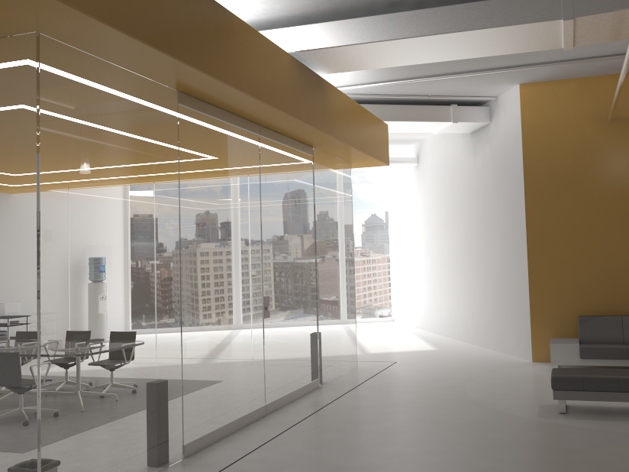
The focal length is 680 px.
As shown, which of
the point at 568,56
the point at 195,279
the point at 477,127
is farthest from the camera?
the point at 477,127

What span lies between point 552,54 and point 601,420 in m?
5.10

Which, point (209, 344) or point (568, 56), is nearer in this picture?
point (209, 344)

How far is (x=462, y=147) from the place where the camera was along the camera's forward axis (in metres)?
13.4

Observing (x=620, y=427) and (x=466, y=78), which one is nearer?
(x=620, y=427)

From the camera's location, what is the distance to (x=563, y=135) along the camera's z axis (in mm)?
10626

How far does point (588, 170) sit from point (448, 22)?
4.75 metres

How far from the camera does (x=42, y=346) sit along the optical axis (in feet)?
14.9

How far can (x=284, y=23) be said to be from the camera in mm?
7913

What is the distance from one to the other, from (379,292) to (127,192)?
13738mm

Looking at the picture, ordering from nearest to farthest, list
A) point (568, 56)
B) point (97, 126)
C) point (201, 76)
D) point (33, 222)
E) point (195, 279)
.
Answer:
point (33, 222), point (97, 126), point (201, 76), point (195, 279), point (568, 56)

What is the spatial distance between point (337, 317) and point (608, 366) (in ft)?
13.7

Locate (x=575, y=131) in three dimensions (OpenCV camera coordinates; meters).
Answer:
(4.16, -1.66, 10.56)

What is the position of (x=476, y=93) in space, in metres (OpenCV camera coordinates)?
(2.78, -2.44, 11.46)

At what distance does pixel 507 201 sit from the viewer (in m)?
11.5

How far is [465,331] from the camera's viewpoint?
13504 mm

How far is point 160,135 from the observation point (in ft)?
19.4

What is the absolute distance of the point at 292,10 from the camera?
7508 mm

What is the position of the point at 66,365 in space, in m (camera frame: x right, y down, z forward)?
(-1.70, 0.88, 4.73)

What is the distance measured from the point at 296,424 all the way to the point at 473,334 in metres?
6.73

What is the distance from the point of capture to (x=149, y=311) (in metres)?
5.66

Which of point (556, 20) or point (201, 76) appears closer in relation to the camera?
point (201, 76)

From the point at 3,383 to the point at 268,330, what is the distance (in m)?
3.58
